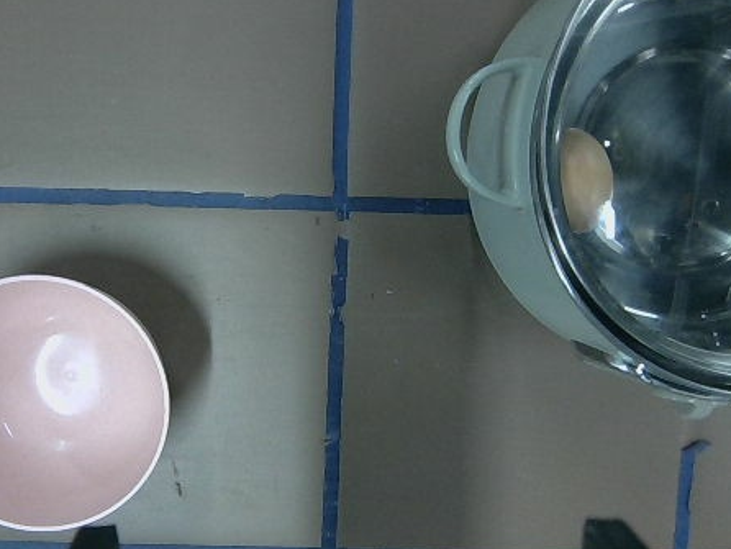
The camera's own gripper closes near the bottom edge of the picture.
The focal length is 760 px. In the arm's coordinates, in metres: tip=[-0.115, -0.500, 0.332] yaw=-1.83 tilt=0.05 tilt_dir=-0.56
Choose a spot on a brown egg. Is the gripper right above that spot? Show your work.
Brown egg: pixel (585, 167)
Going straight down, the gripper lands at: (302, 325)
Offset right in the picture ≈ 0.152 m
Offset up in the picture ≈ 0.093 m
Picture right, in the arm's axes = (cos(yaw), sin(yaw)) = (cos(-1.83), sin(-1.83)) = (-0.256, -0.967)
Picture up, in the arm's axes = (-sin(yaw), cos(yaw)) = (0.967, -0.256)
Move = offset right × picture right + offset up × picture up = 0.152 × (-0.256, -0.967) + 0.093 × (0.967, -0.256) = (0.051, -0.171) m
Target = tip + move = (-0.115, -0.500) + (0.051, -0.171) = (-0.064, -0.671) m
Distance to move = √(0.051² + (-0.171)²) = 0.178 m
Lined up (within 0.02 m)? 0.178 ≥ 0.02, so no
